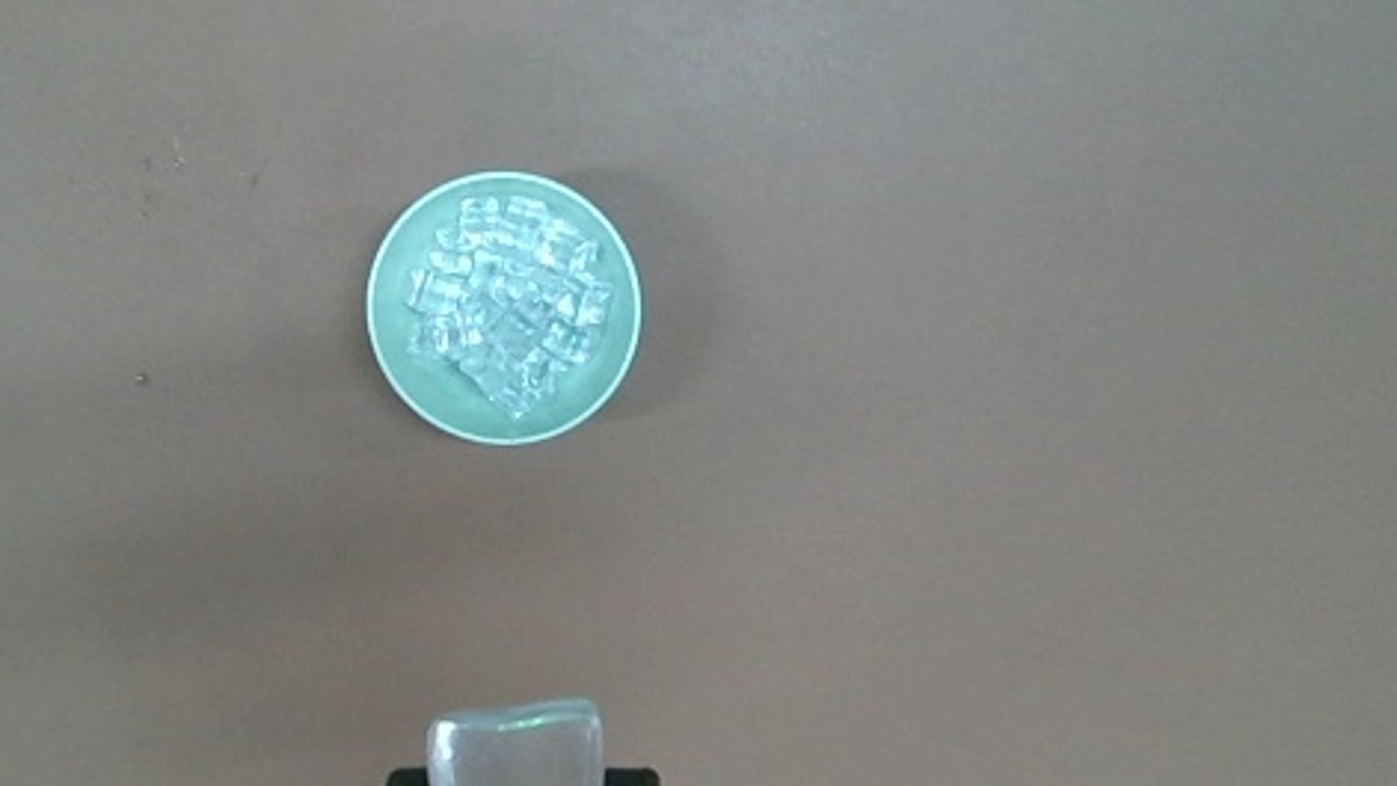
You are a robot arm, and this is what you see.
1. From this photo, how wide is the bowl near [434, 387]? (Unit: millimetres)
135 mm.
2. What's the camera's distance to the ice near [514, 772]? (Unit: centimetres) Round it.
16 cm.
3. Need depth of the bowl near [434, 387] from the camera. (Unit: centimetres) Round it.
58 cm.
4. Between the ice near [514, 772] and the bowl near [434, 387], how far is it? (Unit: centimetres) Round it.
43 cm.
